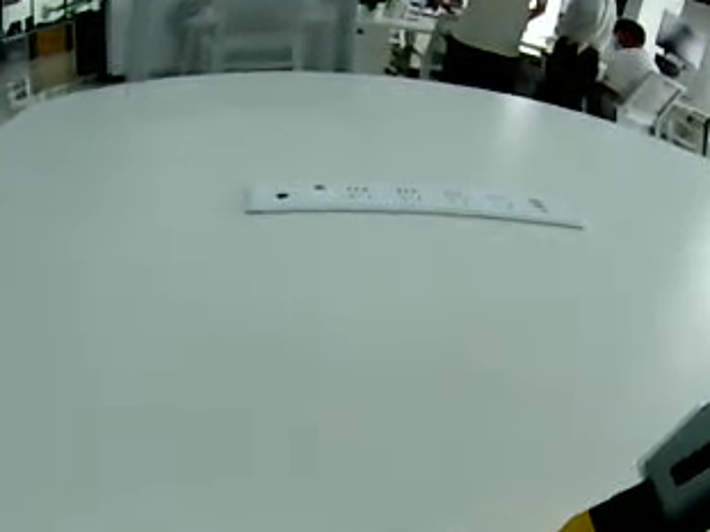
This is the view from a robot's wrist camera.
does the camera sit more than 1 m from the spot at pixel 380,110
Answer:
no
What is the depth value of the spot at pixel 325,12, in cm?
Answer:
89.4
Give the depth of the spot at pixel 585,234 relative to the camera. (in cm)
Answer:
40.0
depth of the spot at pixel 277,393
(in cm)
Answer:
21.2
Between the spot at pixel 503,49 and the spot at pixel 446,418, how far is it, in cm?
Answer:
324.9
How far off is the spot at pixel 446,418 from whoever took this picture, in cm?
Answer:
20.6
